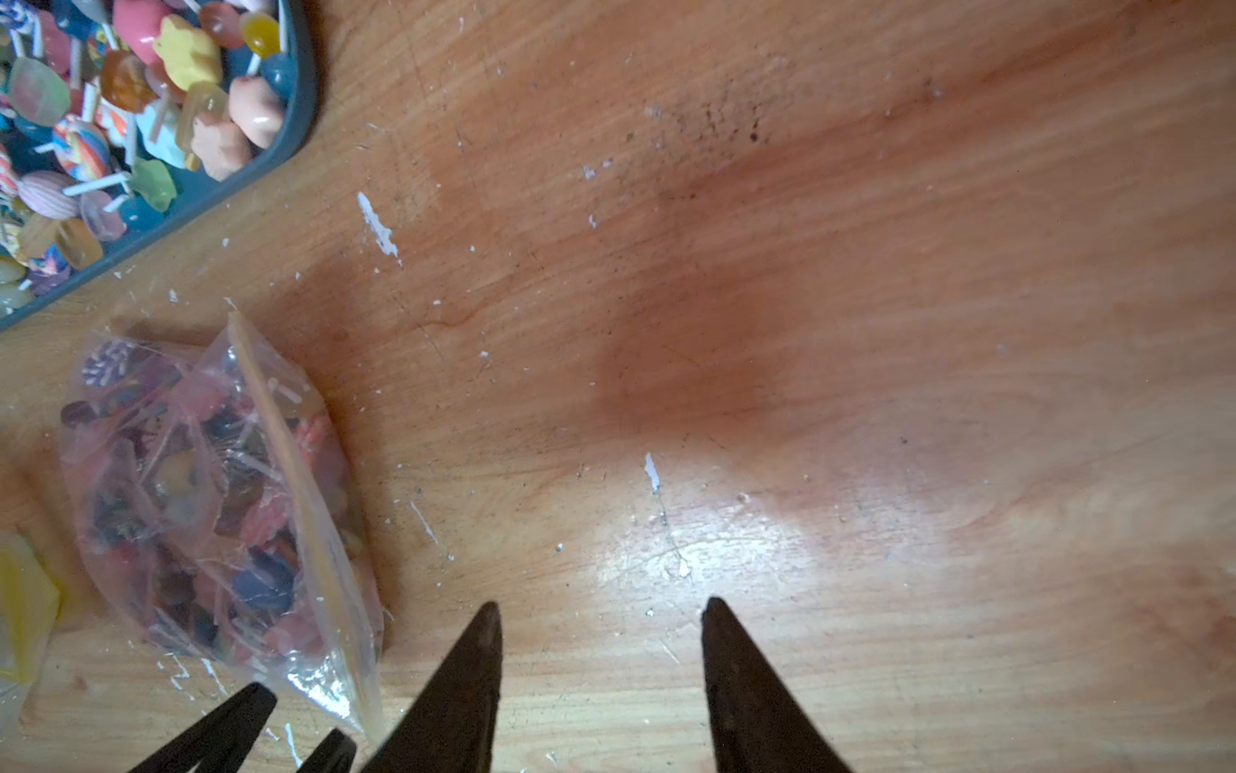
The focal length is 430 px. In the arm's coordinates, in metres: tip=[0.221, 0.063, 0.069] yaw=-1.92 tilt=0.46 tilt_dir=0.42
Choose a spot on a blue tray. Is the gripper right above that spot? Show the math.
Blue tray: at (199, 189)
Spot straight below the gripper: (663, 510)
Offset right in the picture ≈ -0.215 m
Offset up in the picture ≈ 0.114 m
Picture right, in the arm's axes = (cos(yaw), sin(yaw)) = (cos(-1.92), sin(-1.92)) = (-0.342, -0.940)
Picture up, in the arm's axes = (-sin(yaw), cos(yaw)) = (0.940, -0.342)
Move = offset right × picture right + offset up × picture up = -0.215 × (-0.342, -0.940) + 0.114 × (0.940, -0.342) = (0.181, 0.163) m
New position = tip + move = (0.221, 0.063) + (0.181, 0.163) = (0.402, 0.226) m
Distance to move = √(0.181² + 0.163²) = 0.244 m
Lined up (within 0.02 m)? 0.244 ≥ 0.02, so no
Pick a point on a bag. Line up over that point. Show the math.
Bag: at (221, 543)
Spot straight below the gripper: (663, 510)
Offset right in the picture ≈ -0.197 m
Offset up in the picture ≈ -0.035 m
Picture right, in the arm's axes = (cos(yaw), sin(yaw)) = (cos(-1.92), sin(-1.92)) = (-0.342, -0.940)
Picture up, in the arm's axes = (-sin(yaw), cos(yaw)) = (0.940, -0.342)
Move = offset right × picture right + offset up × picture up = -0.197 × (-0.342, -0.940) + (-0.035) × (0.940, -0.342) = (0.034, 0.197) m
New position = tip + move = (0.221, 0.063) + (0.034, 0.197) = (0.255, 0.260) m
Distance to move = √(0.034² + 0.197²) = 0.200 m
Lined up already (within 0.02 m)? 0.200 ≥ 0.02, so no
